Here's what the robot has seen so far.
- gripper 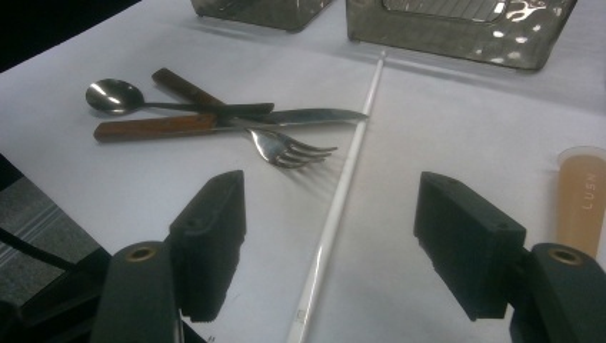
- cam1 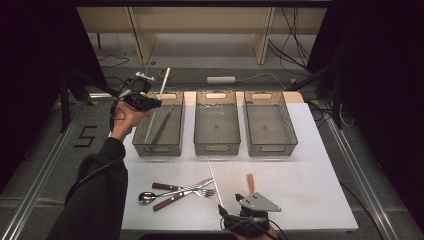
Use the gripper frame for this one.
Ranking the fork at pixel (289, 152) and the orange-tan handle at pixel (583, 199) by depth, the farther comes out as the fork.
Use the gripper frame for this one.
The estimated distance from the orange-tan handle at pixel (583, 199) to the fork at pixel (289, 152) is 6 inches.
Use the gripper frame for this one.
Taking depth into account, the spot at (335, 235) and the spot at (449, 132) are 4 inches apart.
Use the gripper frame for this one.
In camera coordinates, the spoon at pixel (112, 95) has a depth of 10 inches.
